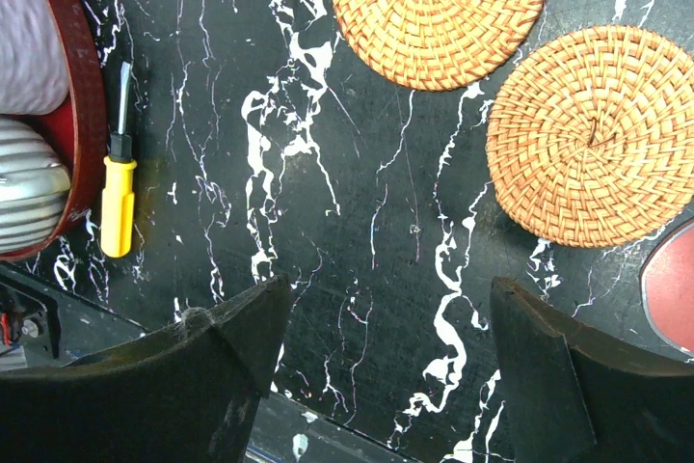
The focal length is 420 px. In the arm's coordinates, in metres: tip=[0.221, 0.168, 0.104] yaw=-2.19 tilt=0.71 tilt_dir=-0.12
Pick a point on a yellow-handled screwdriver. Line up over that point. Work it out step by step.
Yellow-handled screwdriver: pixel (117, 195)
Where the gripper would land: (455, 227)
Error right in the image ≈ -0.246 m
Error up in the image ≈ 0.005 m
Image right, in the arm's axes = (cos(yaw), sin(yaw)) = (cos(-2.19), sin(-2.19)) = (-0.580, -0.814)
Image up, in the arm's axes = (-sin(yaw), cos(yaw)) = (0.814, -0.580)
Move = error right * image right + error up * image up = -0.246 * (-0.580, -0.814) + 0.005 * (0.814, -0.580) = (0.147, 0.197) m
Target = tip + move = (0.221, 0.168) + (0.147, 0.197) = (0.368, 0.365) m
Length of the move = sqrt(0.147^2 + 0.197^2) = 0.246 m
Already lined up (within 0.02 m)? 0.246 >= 0.02, so no
